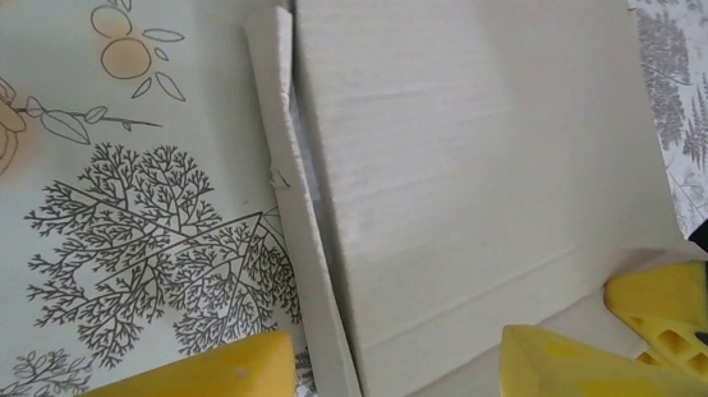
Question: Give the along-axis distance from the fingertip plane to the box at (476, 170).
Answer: 0.087m.

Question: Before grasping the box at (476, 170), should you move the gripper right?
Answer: Yes.

